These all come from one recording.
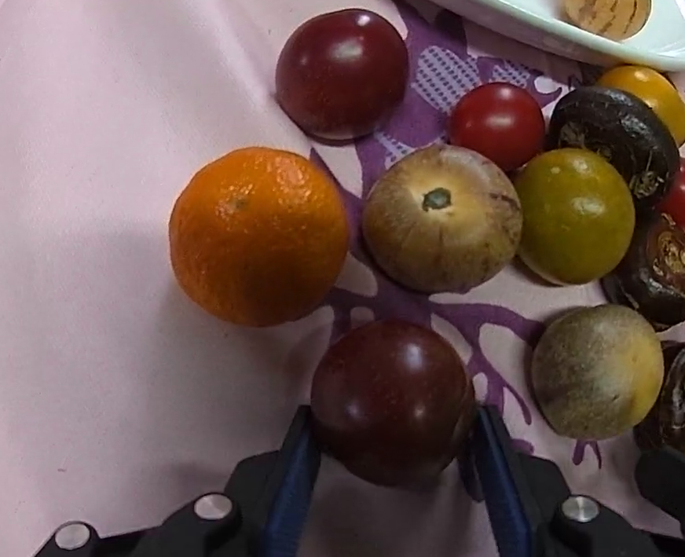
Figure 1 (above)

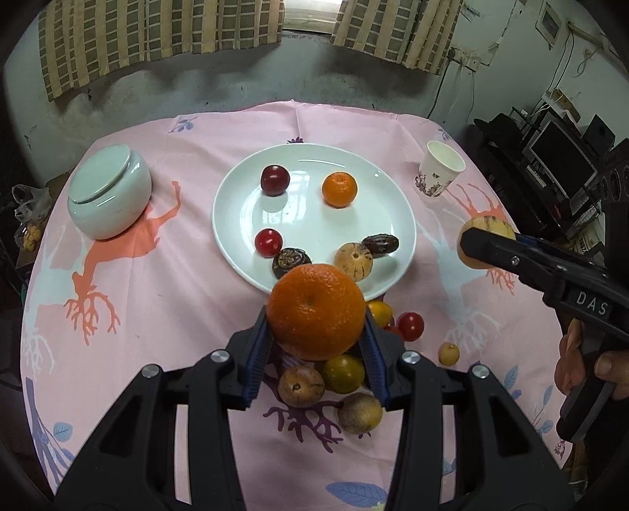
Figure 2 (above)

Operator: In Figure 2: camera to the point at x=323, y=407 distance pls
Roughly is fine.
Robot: roughly 20 centimetres
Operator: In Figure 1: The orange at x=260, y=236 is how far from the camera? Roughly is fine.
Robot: roughly 11 centimetres
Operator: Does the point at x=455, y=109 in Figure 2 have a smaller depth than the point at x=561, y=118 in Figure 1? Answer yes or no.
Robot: no
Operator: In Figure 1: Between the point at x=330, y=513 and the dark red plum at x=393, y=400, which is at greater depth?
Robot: the point at x=330, y=513
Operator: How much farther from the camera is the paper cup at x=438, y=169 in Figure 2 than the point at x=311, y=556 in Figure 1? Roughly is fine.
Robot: 20 centimetres
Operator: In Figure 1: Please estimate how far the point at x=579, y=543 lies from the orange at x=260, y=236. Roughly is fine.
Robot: roughly 9 centimetres
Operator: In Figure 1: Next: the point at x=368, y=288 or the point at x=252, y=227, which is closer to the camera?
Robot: the point at x=252, y=227
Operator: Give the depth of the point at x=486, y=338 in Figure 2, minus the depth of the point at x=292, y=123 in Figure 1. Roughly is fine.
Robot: 12 centimetres
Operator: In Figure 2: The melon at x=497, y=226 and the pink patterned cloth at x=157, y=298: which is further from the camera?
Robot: the pink patterned cloth
